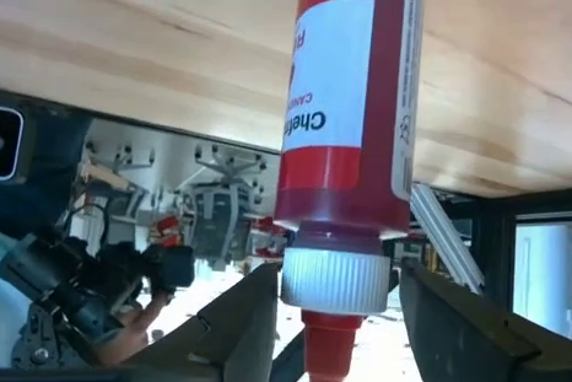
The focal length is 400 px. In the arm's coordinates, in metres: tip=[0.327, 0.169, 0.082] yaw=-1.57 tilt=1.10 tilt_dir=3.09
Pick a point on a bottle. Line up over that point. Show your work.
Bottle: at (341, 182)
Where the gripper would land: above the image
Gap right in the image ≈ -0.006 m
Gap up in the image ≈ 0.020 m, ignoring height (the point only appears below the landing spot because of the viewpoint)
Image right, in the arm's axes = (cos(yaw), sin(yaw)) = (cos(-1.57), sin(-1.57)) = (0.001, -1.000)
Image up, in the arm's axes = (-sin(yaw), cos(yaw)) = (1.000, 0.001)
Move = gap right · image right + gap up · image up = -0.006 · (0.001, -1.000) + 0.020 · (1.000, 0.001) = (0.020, 0.006) m
Target = tip + move = (0.327, 0.169) + (0.020, 0.006) = (0.347, 0.175) m
Length of the move = √(0.020² + 0.006²) = 0.021 m
Lined up to begin with (within 0.02 m)? 0.021 ≥ 0.02, so no
